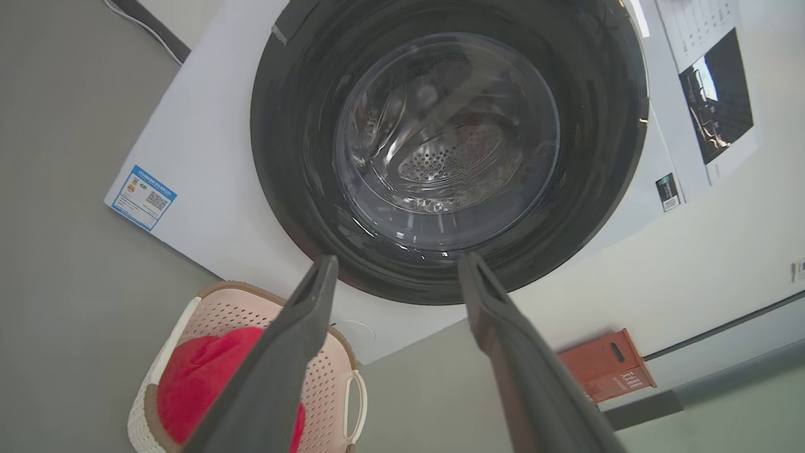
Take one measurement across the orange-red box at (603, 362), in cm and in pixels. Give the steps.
True span ≈ 25.5 cm
Endpoints: (595, 340), (617, 395)
Span in the image = √((617 - 595)² + (395 - 340)²) = 59 px
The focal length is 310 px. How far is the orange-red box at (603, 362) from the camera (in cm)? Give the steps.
Distance = focal length · true span / span in the image = 310 · 25.5 / 59 = 134.0 cm
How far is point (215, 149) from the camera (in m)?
0.43
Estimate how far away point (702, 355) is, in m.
1.47
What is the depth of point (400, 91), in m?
0.41
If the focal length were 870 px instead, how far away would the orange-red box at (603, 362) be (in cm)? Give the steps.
Distance = focal length · true span / span in the image = 870 · 25.5 / 59 = 376.0 cm
